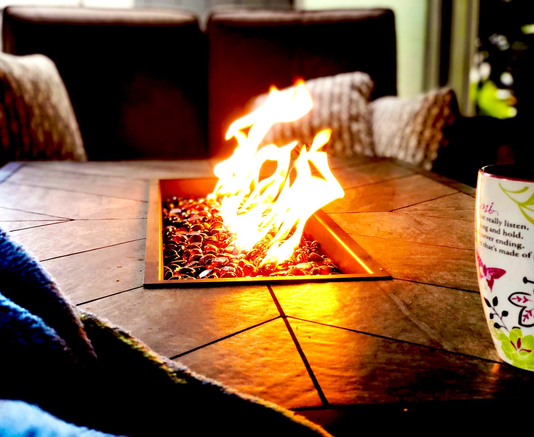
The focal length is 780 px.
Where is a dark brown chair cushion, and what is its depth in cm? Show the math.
Pixel: (123, 75)
Edge pixels: (9, 6), (204, 128)
Apparent size = √((204 − 9)² + (128 − 6)²) = 230 px
Physical size ≈ 67.6 cm
Depth = focal length × physical size ÷ apparent size = 780 × 67.6 ÷ 230 = 229.3 cm
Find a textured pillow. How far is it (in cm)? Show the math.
Pixel: (333, 115)
Edge pixels: (267, 133), (368, 105)
Apparent size = √((368 − 267)² + (133 − 105)²) = 105 px
Physical size ≈ 28.6 cm
Depth = focal length × physical size ÷ apparent size = 780 × 28.6 ÷ 105 = 212.5 cm
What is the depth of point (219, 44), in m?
2.347
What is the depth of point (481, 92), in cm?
272.6
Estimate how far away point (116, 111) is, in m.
2.295
